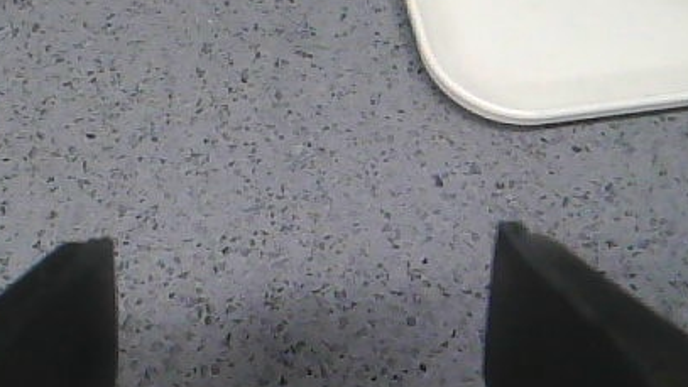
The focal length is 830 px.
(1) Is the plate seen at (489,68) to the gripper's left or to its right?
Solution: Right.
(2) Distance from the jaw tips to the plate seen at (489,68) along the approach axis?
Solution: ~0.182 m.
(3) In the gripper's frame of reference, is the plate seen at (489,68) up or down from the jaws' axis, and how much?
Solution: Down 0.021 m.
